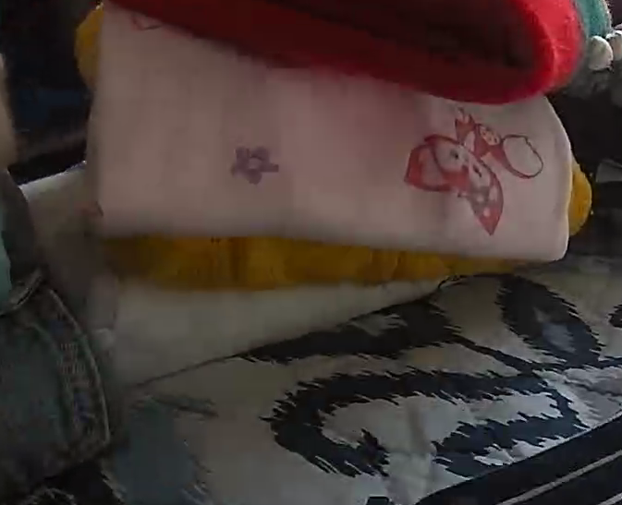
line length the point at [239, 190] to the point at [478, 98] (centimeters):
7.1
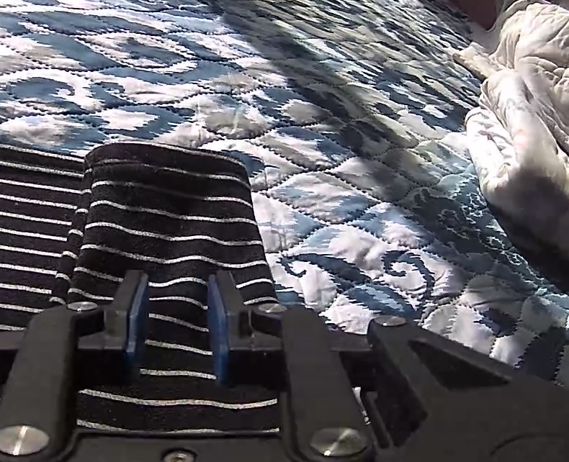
line length the point at [420, 243] to the point at [109, 26] (centimeters):
28.5
